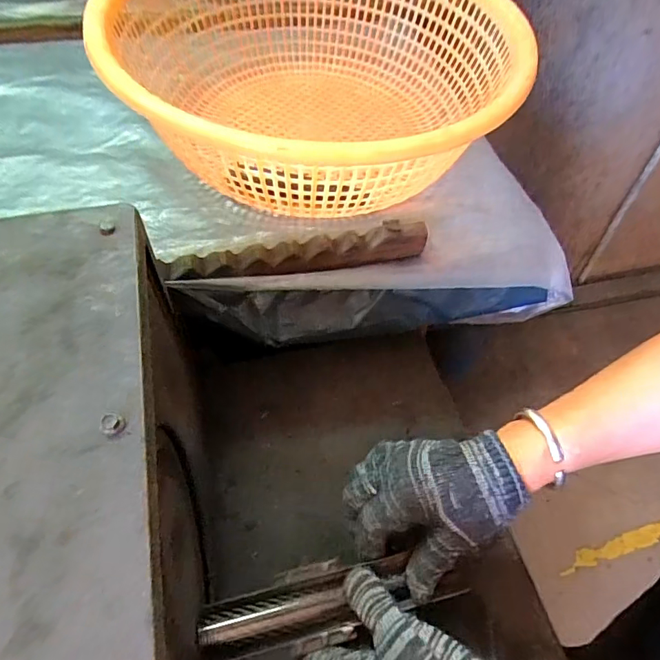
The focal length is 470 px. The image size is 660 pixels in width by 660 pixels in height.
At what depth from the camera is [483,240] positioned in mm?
486

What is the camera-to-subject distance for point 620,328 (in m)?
1.565

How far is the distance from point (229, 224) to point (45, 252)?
0.202 meters

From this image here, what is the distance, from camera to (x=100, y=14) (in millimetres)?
407

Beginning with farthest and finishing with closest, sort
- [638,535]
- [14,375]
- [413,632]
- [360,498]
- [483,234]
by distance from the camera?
[638,535] → [483,234] → [360,498] → [413,632] → [14,375]

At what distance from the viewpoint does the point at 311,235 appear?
462 mm

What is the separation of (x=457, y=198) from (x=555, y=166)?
2.675 feet

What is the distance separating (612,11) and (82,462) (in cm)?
115.9

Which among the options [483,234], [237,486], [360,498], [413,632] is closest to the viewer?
[413,632]

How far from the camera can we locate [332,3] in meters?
0.604

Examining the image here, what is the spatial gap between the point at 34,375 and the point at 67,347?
22 mm

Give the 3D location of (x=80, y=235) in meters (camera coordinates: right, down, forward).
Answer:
(-0.163, -0.061, 0.311)

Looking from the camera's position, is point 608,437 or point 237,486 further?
point 237,486

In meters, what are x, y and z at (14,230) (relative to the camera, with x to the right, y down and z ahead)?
(-0.205, -0.064, 0.309)

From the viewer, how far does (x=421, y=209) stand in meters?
0.501

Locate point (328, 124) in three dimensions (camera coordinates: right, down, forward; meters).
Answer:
(-0.001, -0.240, 0.568)

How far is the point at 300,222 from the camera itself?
1.550 feet

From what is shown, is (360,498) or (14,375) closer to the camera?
(14,375)

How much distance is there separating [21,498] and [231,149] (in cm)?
27.2

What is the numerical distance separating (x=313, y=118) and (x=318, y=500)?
0.431 meters

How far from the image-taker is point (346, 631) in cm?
31.1

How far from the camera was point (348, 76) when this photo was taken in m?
0.627

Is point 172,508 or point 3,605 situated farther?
point 172,508
